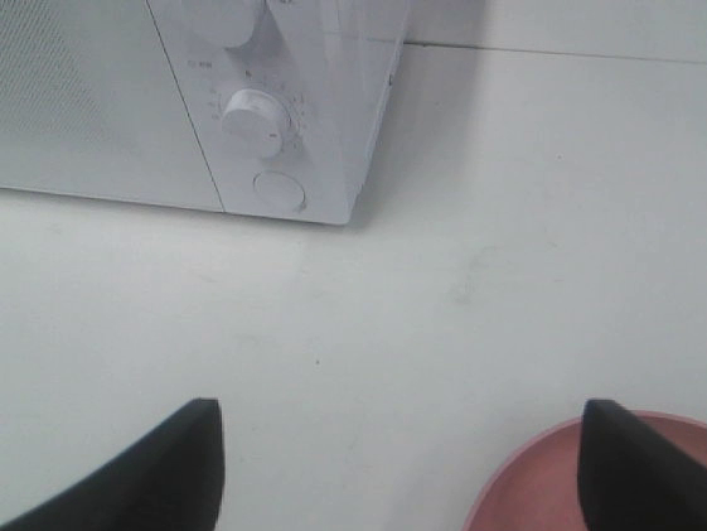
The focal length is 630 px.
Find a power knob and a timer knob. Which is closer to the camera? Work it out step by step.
Power knob: pixel (256, 120), depth ≈ 35.5 cm
Timer knob: pixel (224, 24), depth ≈ 31.2 cm
Depths: 31.2 < 35.5
Closer to the camera: timer knob
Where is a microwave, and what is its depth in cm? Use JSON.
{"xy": [219, 106], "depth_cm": 37.0}
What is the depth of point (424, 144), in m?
0.504
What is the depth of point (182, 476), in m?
0.097
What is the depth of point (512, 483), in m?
0.322
